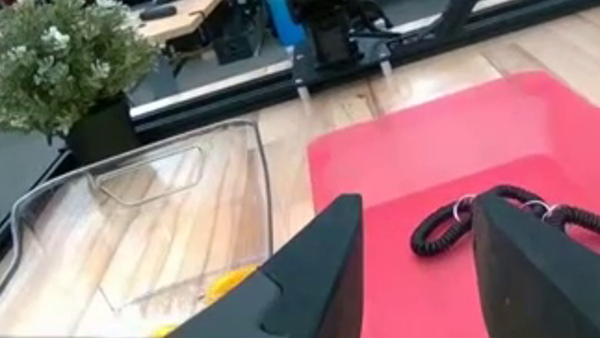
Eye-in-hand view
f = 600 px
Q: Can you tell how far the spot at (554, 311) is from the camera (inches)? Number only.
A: 2.8
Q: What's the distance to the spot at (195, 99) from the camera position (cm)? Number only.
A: 84.7
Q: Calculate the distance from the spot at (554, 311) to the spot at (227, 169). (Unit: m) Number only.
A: 0.584
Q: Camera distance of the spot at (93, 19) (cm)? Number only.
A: 68.0
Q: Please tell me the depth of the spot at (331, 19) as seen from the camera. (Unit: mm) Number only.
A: 733
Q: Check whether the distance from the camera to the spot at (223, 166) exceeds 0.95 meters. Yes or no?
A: no
